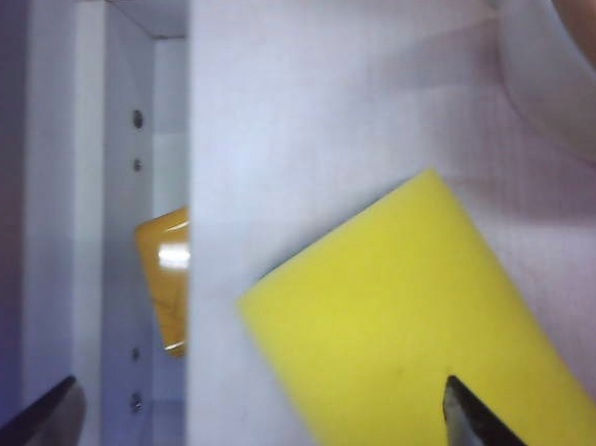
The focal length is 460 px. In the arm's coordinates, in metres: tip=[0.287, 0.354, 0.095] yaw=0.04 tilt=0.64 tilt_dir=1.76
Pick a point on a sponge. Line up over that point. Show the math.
Sponge: pixel (399, 303)
Where the gripper would land: (287, 343)
Error right in the picture ≈ 0.029 m
Error up in the picture ≈ 0.012 m
Picture right, in the arm's axes = (cos(yaw), sin(yaw)) = (cos(0.04), sin(0.04)) = (0.999, 0.040)
Picture up, in the arm's axes = (-sin(yaw), cos(yaw)) = (-0.040, 0.999)
Move = error right × picture right + error up × picture up = 0.029 × (0.999, 0.040) + 0.012 × (-0.040, 0.999) = (0.028, 0.013) m
Goal = tip + move = (0.287, 0.354) + (0.028, 0.013) = (0.315, 0.367) m
Length of the move = √(0.028² + 0.013²) = 0.031 m
Lined up before moving (within 0.02 m)? 0.031 ≥ 0.02, so no
